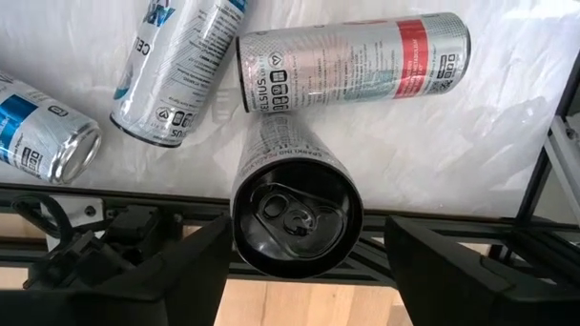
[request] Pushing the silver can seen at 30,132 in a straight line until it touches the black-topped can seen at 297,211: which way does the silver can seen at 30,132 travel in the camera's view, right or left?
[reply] right
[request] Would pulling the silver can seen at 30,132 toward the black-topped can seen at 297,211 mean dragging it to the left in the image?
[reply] no
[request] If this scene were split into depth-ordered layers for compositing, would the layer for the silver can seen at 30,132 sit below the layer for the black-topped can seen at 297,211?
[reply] yes
